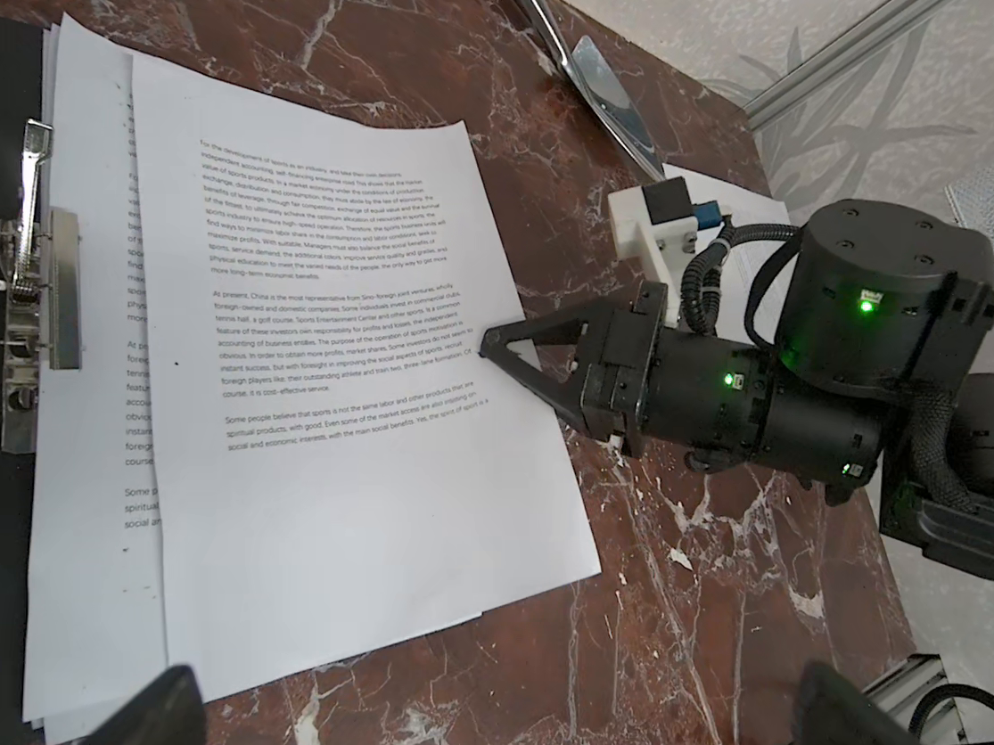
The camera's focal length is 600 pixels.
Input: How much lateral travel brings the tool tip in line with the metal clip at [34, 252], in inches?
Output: Around 8.0in left.
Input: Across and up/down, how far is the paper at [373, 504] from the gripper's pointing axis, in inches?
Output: Go 2.6in left and 5.2in down.
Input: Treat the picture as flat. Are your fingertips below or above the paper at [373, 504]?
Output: The fingertips appear below the paper at [373, 504] in the picture.
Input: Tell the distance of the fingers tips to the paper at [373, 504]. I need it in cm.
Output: 25.1cm in a straight line.
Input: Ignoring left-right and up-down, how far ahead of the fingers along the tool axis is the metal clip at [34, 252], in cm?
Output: Approximately 20.1cm.
